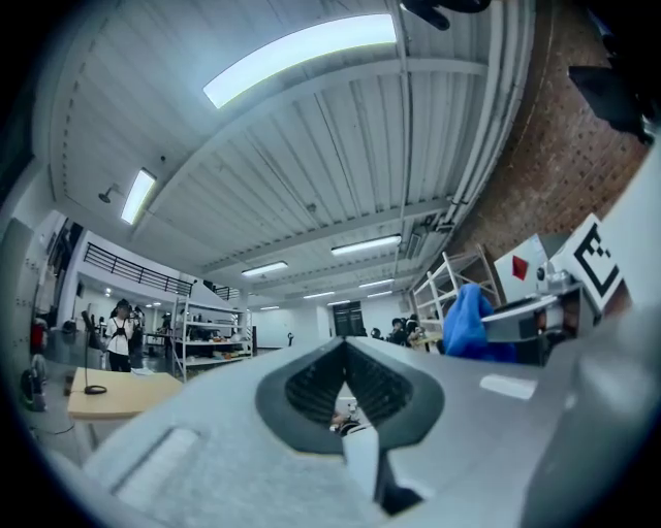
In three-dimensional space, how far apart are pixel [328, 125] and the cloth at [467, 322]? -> about 1.61 m
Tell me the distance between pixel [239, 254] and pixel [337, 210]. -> about 2.27 m
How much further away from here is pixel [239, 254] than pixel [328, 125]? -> about 1.84 m
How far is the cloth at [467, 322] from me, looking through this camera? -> about 0.12 m
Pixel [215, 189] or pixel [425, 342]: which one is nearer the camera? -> pixel [215, 189]
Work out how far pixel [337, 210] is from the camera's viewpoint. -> about 2.21 m
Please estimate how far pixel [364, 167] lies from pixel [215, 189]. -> about 1.77 m
